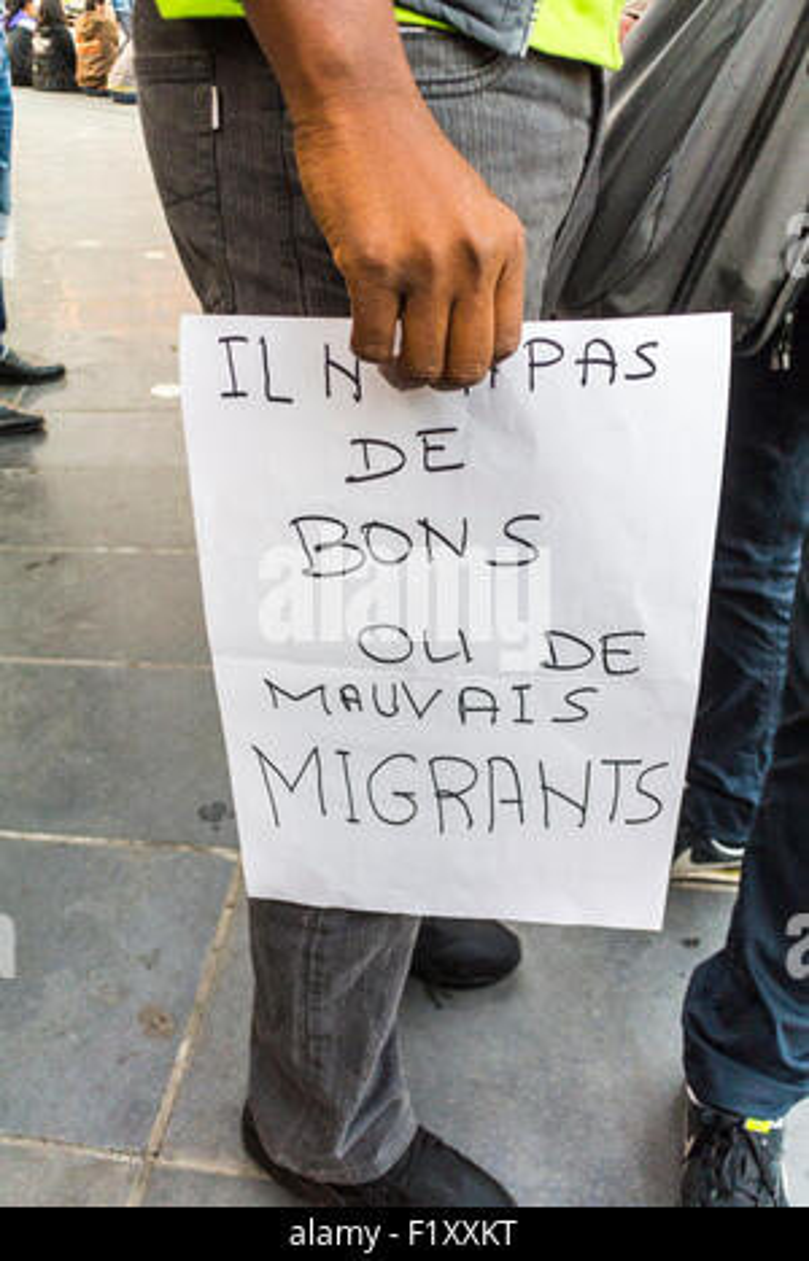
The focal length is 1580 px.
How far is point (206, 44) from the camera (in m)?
0.945
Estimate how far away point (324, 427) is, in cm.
100.5
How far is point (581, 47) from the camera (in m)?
0.961
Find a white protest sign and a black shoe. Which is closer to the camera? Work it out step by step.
White protest sign: at (459, 612), depth ~ 105.2 cm
Black shoe: at (400, 1184), depth ~ 127.0 cm
Compare the depths: 105.2 < 127.0
Closer to the camera: white protest sign
